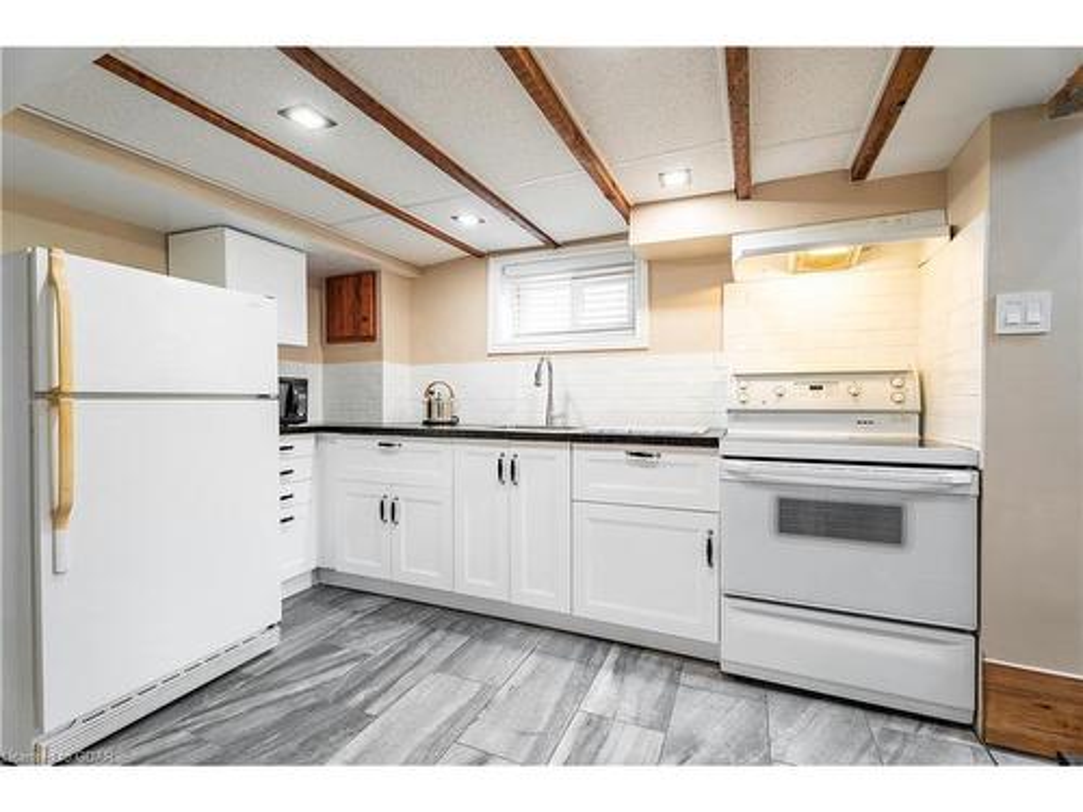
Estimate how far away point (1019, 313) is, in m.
1.495
